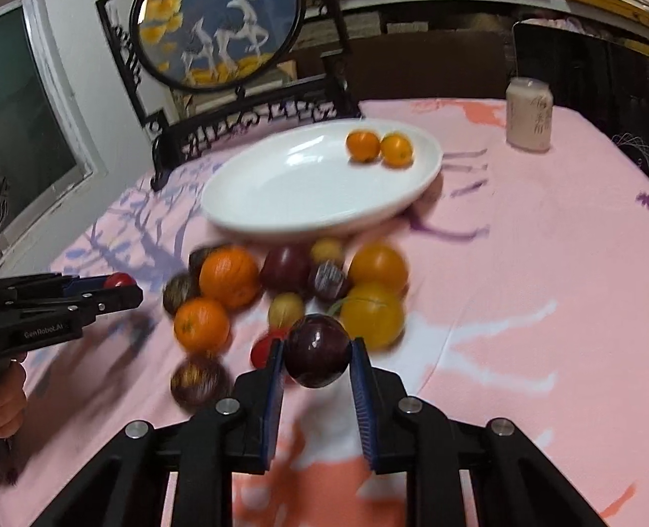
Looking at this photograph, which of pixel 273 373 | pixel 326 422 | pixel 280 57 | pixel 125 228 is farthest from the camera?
pixel 280 57

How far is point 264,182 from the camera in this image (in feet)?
1.186

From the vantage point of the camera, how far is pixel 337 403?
0.497ft

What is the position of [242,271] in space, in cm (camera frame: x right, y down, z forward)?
(-5.5, 0.5, 20.1)

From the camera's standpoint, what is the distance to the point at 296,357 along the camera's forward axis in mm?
113

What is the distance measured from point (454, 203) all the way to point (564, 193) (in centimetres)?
12.5

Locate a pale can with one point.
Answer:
(529, 112)

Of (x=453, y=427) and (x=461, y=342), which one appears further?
(x=461, y=342)

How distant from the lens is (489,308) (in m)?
0.171

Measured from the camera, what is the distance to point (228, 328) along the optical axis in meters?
0.197

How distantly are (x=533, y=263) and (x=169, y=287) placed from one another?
27.8 centimetres

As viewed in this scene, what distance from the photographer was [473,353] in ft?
0.501

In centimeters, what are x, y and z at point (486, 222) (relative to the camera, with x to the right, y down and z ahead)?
(13.4, -3.4, 22.9)

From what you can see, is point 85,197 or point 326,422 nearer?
point 326,422

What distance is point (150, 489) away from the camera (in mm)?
50

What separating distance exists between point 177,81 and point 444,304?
53.8 centimetres

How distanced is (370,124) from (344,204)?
0.534 ft

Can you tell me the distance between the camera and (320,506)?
110mm

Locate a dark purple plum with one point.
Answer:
(318, 357)
